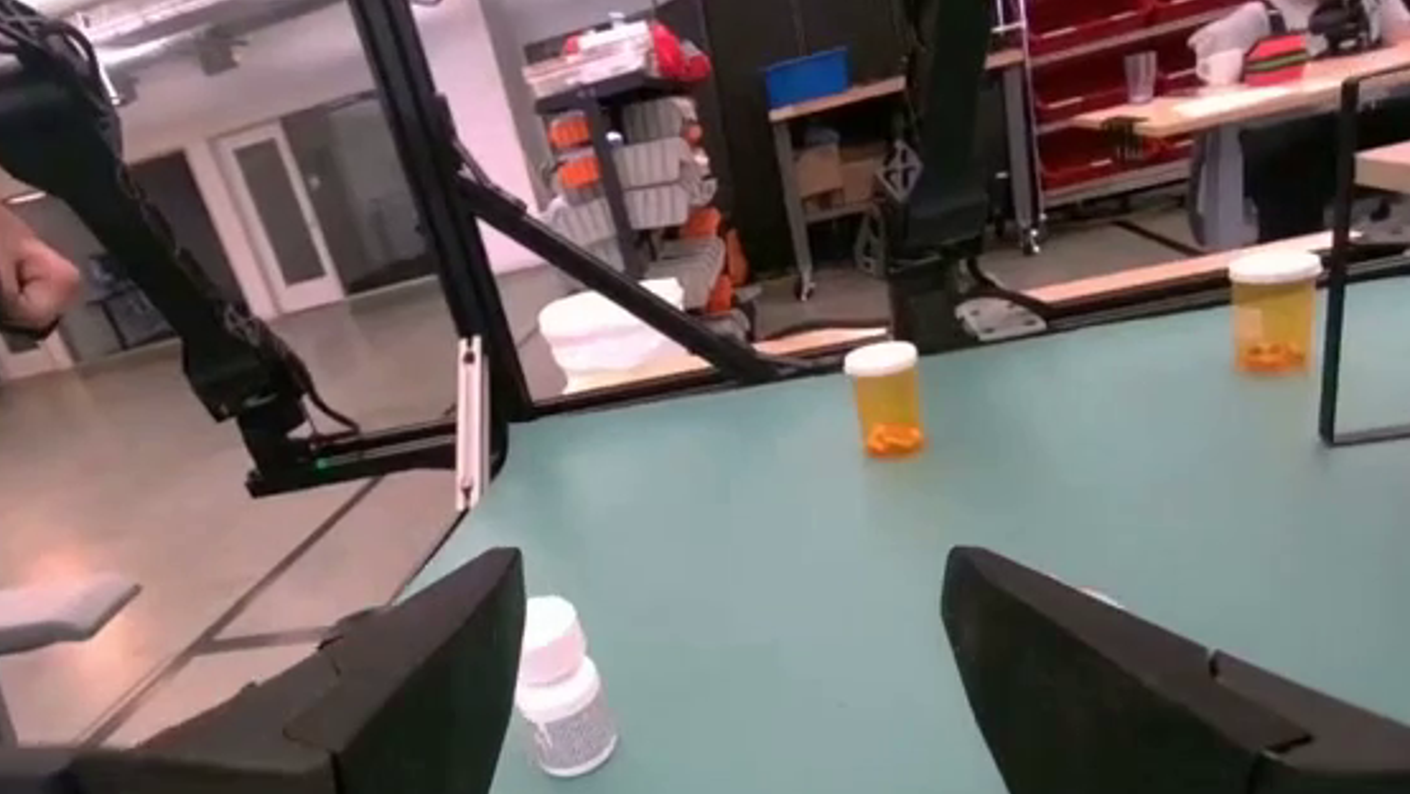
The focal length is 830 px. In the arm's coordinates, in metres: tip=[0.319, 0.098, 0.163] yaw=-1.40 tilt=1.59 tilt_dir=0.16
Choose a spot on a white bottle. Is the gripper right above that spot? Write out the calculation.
White bottle: at (561, 708)
Going straight down, the gripper lands: below the picture
Error right in the picture ≈ -0.085 m
Error up in the picture ≈ 0.172 m
Picture right, in the arm's axes = (cos(yaw), sin(yaw)) = (cos(-1.40), sin(-1.40)) = (0.170, -0.985)
Picture up, in the arm's axes = (-sin(yaw), cos(yaw)) = (0.985, 0.170)
Move = error right * picture right + error up * picture up = -0.085 * (0.170, -0.985) + 0.172 * (0.985, 0.170) = (0.155, 0.113) m
Target = tip + move = (0.319, 0.098) + (0.155, 0.113) = (0.474, 0.211) m
Distance to move = sqrt(0.155^2 + 0.113^2) = 0.192 m
Lined up (within 0.02 m)? 0.192 >= 0.02, so no
